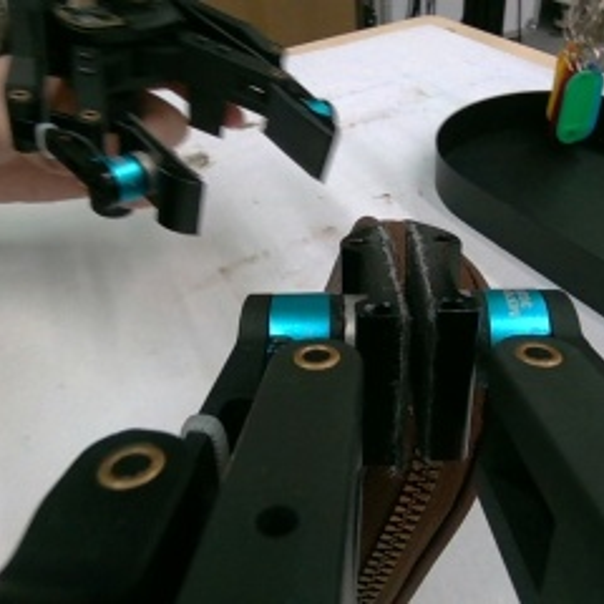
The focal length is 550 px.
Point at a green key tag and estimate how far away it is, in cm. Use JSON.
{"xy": [585, 91], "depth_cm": 34.8}
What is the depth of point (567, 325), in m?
0.088
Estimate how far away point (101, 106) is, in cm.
18.8
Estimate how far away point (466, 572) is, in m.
0.179
